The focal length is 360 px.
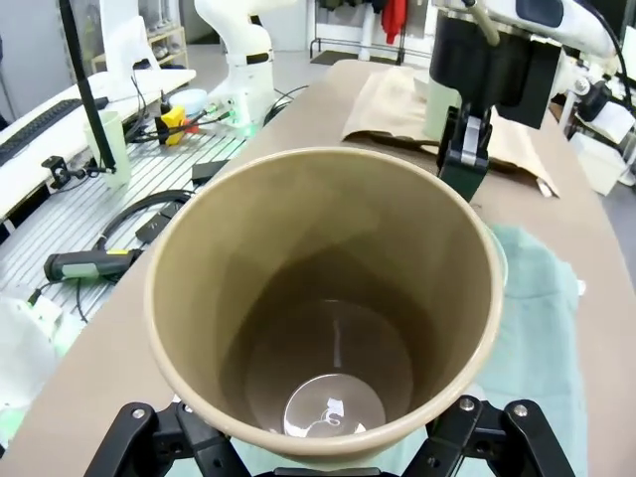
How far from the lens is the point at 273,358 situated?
0.519 feet

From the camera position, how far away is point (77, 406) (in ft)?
0.784

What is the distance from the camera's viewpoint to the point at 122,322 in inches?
12.07

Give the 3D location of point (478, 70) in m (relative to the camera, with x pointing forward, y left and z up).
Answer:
(0.191, -0.097, 0.110)

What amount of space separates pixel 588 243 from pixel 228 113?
0.823m

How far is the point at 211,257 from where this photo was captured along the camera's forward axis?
11.3cm

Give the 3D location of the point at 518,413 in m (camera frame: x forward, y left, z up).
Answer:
(0.087, -0.057, -0.049)

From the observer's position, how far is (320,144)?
54.8cm

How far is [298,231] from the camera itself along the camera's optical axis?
133mm

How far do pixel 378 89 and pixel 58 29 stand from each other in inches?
111.96

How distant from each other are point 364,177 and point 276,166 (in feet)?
0.095

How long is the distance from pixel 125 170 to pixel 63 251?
0.231 metres

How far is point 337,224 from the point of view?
5.18 inches

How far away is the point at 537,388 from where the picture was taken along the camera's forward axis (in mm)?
254

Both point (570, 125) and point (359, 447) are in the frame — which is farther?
point (570, 125)

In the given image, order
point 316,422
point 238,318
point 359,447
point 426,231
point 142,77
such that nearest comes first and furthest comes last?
point 359,447, point 426,231, point 238,318, point 316,422, point 142,77

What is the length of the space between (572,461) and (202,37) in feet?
18.461

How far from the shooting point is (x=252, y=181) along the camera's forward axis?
0.114m

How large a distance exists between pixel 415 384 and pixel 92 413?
265mm

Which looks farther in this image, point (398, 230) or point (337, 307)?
point (337, 307)

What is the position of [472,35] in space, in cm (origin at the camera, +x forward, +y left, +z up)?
(18.7, -9.5, 13.4)

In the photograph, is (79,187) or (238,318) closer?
(238,318)

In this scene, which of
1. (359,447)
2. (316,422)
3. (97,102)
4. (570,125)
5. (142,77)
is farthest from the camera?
(570,125)
